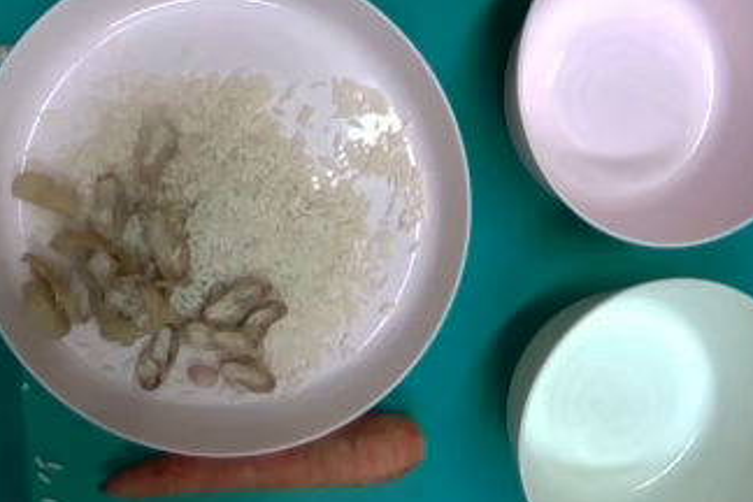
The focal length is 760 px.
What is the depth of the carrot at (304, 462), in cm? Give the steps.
Real size ≈ 12.0 cm
Opposite edges: (128, 497), (425, 439)
Size in the image = √((425 - 128)² + (497 - 439)²) = 303 px
Depth = focal length × real size / size in the image = 760 × 12.0 / 303 = 30.1 cm
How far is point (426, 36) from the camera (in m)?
0.297
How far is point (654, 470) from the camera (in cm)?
33.3
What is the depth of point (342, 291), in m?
0.303
